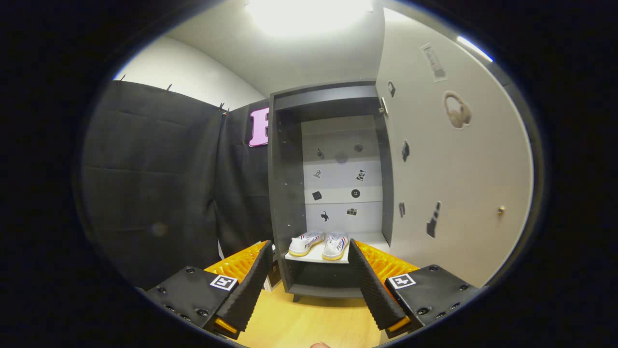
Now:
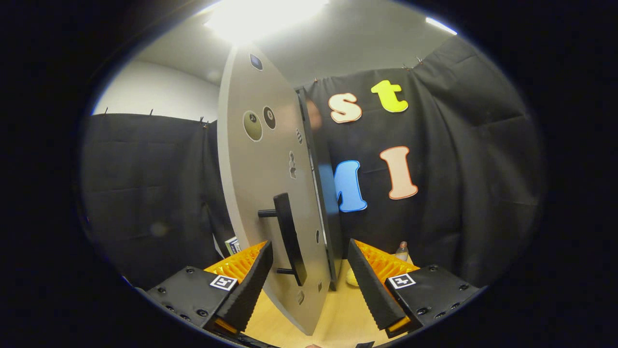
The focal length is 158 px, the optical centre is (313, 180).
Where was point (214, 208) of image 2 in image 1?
[224, 207]
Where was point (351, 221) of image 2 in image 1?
hidden
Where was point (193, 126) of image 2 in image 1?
[211, 111]
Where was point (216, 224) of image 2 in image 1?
[222, 225]
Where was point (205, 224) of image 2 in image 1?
[210, 224]
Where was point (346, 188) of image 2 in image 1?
hidden
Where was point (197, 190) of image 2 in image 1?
[206, 183]
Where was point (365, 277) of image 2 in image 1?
on the gripper
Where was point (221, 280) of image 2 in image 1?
on the gripper
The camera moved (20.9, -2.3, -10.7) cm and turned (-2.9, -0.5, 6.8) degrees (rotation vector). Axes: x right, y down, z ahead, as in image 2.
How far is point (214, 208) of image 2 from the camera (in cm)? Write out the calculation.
In image 1: (224, 207)
Lens distortion: too large to triangulate
Depth by eye: about 102.0 cm
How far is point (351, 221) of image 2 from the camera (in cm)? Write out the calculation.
In image 1: hidden, so can't triangulate
Depth by eye: about 85.3 cm
